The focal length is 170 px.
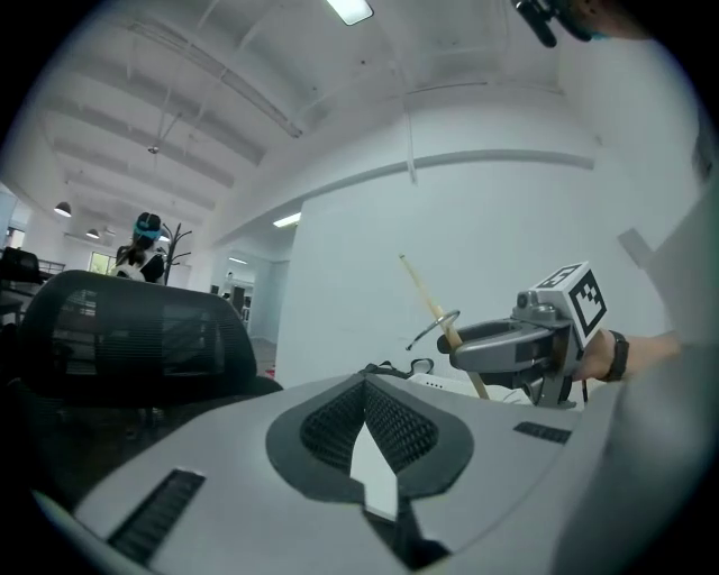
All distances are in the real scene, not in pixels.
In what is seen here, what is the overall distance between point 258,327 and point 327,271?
14.775 ft

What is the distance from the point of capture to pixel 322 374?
104.8cm

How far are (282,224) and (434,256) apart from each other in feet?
11.48

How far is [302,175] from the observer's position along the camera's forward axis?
158.4cm

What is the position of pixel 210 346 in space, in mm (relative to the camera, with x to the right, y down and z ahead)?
(-215, 81, 184)

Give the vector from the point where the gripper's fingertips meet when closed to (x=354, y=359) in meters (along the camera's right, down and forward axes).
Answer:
(-0.066, 0.370, 0.857)

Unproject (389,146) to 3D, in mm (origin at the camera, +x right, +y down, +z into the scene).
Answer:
(197, -1120, 1100)

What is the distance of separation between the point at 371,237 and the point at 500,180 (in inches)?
35.01

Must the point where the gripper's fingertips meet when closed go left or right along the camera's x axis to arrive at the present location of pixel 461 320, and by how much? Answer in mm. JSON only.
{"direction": "right", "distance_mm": 463}

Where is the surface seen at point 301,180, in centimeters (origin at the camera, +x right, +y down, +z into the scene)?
(-66.3, -115.8, 157.1)

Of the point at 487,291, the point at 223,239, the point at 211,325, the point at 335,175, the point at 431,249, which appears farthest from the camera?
the point at 223,239

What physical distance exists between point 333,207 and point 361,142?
0.71 m

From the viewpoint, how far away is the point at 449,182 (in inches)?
35.23

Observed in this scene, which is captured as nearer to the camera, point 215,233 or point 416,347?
point 416,347

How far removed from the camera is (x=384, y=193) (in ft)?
3.60

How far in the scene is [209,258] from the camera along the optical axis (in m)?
3.32

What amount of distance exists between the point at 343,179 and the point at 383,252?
0.78 meters

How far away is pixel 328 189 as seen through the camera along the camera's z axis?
4.510 ft

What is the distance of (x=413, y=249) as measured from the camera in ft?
3.05

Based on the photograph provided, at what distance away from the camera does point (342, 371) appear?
99.0 cm

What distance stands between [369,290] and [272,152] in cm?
330.9

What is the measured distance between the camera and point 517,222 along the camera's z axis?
68.8 cm

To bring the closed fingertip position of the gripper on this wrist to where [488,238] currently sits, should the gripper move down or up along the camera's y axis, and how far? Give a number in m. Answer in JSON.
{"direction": "up", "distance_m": 0.316}

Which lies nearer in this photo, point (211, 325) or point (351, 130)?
point (211, 325)

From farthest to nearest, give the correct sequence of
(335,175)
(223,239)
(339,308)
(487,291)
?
1. (223,239)
2. (335,175)
3. (339,308)
4. (487,291)

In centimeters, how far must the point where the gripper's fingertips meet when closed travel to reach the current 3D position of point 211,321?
24.2

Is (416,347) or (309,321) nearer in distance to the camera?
(416,347)
